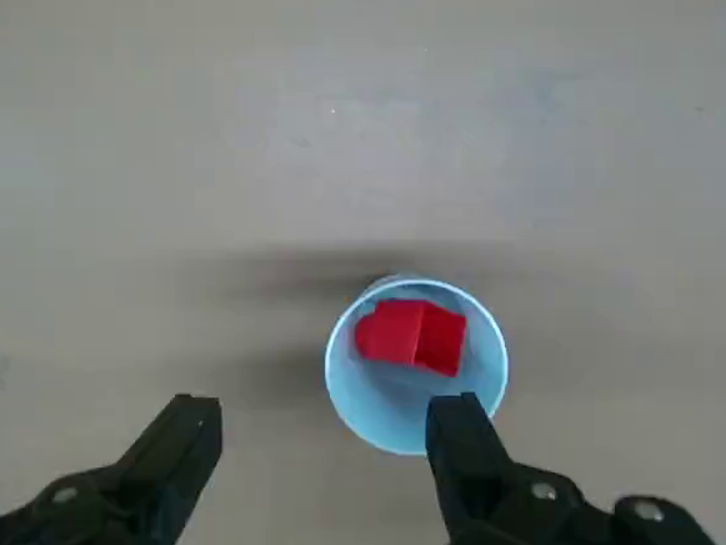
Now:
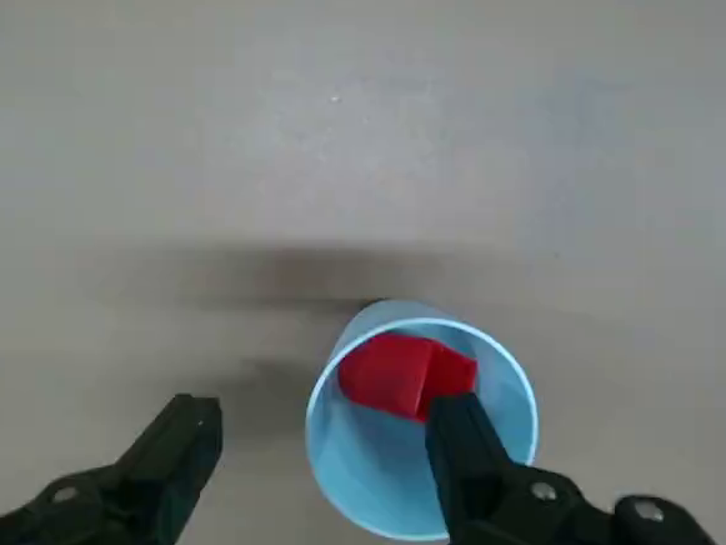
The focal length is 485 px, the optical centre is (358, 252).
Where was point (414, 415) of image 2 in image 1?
[412, 361]
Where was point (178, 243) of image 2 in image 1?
[215, 242]
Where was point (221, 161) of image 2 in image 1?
[244, 172]
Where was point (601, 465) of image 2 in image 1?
[592, 404]
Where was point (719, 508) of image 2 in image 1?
[703, 435]
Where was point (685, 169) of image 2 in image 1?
[642, 139]
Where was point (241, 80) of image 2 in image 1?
[254, 104]
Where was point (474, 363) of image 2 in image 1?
[462, 319]
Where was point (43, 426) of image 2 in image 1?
[122, 400]
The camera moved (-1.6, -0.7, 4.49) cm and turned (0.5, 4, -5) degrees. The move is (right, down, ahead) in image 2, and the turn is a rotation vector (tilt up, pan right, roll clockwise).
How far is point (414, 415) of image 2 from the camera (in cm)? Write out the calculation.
Match in image 1: (412, 361)
Lens distortion: small
Corrected for the turn = (412, 361) rotated by (-0.5, -4, 5) degrees = (368, 368)
Shift in y = 368 − 415 = -47 px
Pixels from centre = 368 − 252 = 116 px
Depth = (focal length × move down − pixels from centre × move ahead) / shift = (485 × (-0.7) − 116 × 4.49) / (-47) = (-339.5 − 520.84) / (-47) = -860.34 / (-47) = 18.3 cm
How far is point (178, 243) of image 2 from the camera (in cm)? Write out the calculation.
Match in image 1: (215, 242)
Lens distortion: small
Corrected for the turn = (215, 242) rotated by (-0.5, -4, 5) degrees = (179, 232)
Shift in y = 232 − 243 = -11 px
Pixels from centre = 232 − 252 = -20 px
Depth = (focal length × move down − pixels from centre × move ahead) / shift = (485 × (-0.7) − (-20) × 4.49) / (-11) = (-339.5 − (-89.8)) / (-11) = -249.7 / (-11) = 22.7 cm
